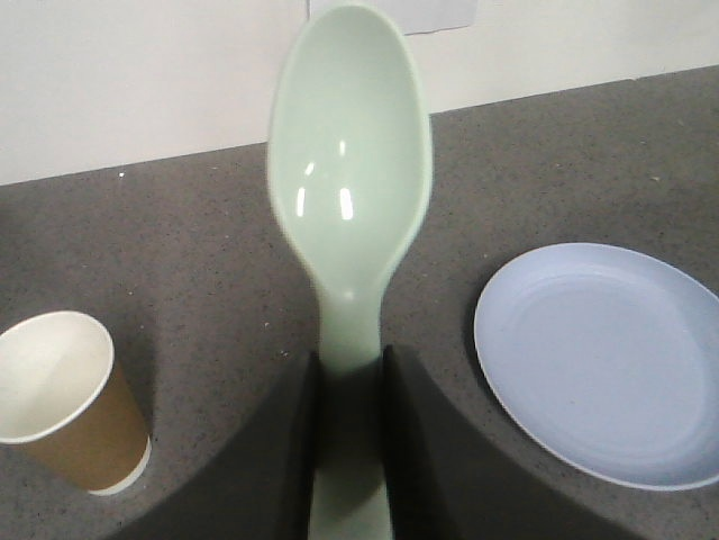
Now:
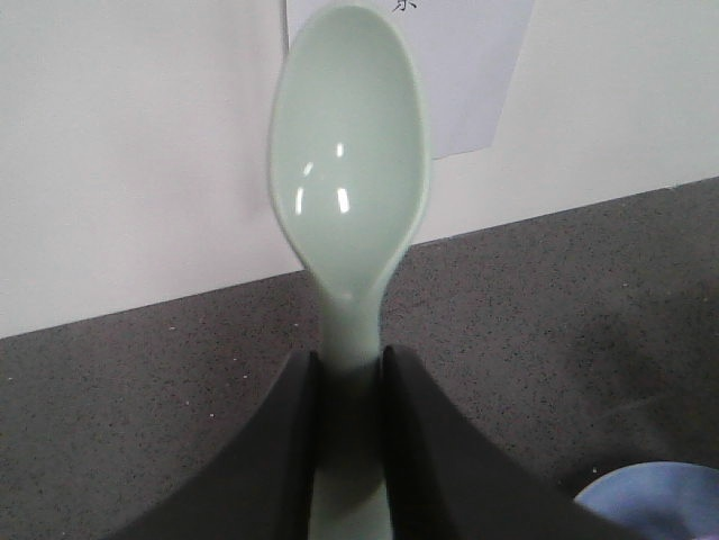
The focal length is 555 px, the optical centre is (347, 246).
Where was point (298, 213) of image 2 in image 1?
moved
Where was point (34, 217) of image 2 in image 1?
[114, 62]
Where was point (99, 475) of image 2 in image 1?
[161, 254]
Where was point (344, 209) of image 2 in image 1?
moved
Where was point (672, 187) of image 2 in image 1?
[635, 78]
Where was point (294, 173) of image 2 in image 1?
moved
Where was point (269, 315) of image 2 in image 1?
hidden
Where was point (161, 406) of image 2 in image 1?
[206, 216]
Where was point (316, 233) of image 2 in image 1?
moved
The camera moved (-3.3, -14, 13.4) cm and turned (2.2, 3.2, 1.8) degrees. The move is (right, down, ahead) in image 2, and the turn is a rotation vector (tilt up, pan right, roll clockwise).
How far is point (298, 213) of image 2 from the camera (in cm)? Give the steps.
Match in image 1: it moved, so can't triangulate
Depth ≈ 12.9 cm
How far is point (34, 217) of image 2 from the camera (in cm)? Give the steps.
Match in image 1: (114, 62)
Lens distortion: small
Without the rotation = (114, 62) rotated by (-2.2, -3.2, -1.8) degrees = (74, 89)
Shift in y = 89 − 217 = -128 px
Pixels from centre = 89 − 246 = -157 px
Depth = (focal length × move down − pixels from centre × move ahead) / shift = (555 × (-14) − (-157) × 13.4) / (-128) = (-7770 − (-2103.8)) / (-128) = -5666.2 / (-128) = 44.3 cm
